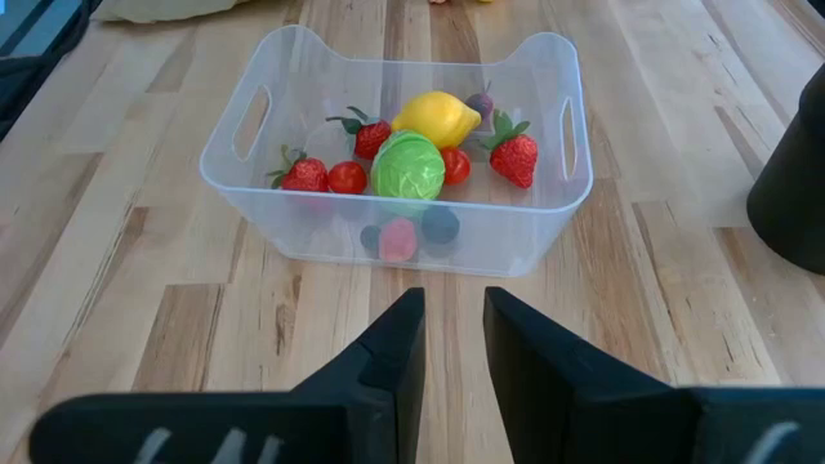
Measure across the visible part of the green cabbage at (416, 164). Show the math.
Physical size ≈ 4.4 cm
Edge pixels: (373, 161), (444, 166)
Size in the image = sqrt((444 - 373)^2 + (166 - 161)^2) = 71 px
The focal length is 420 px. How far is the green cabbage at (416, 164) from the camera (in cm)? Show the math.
Depth = focal length * physical size / size in the image = 420 * 4.4 / 71 = 26.0 cm
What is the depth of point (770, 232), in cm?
26.2
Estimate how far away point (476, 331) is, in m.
0.244
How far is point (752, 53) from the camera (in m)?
0.369
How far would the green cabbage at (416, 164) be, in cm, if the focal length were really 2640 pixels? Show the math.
Depth = focal length * physical size / size in the image = 2640 * 4.4 / 71 = 163.6 cm
